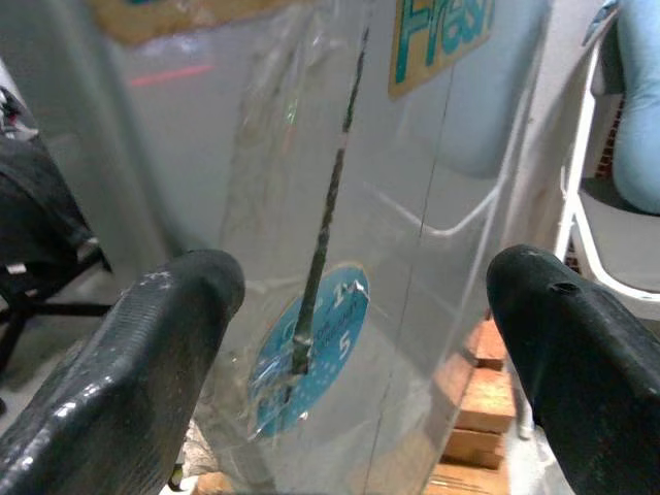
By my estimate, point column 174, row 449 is seven centimetres from the camera.
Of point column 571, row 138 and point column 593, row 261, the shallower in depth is point column 593, row 261.
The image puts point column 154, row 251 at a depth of ten centimetres.
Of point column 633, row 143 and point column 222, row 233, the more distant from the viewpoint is point column 633, row 143.
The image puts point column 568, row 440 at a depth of seven centimetres.
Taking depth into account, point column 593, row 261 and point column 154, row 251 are seventy-two centimetres apart.
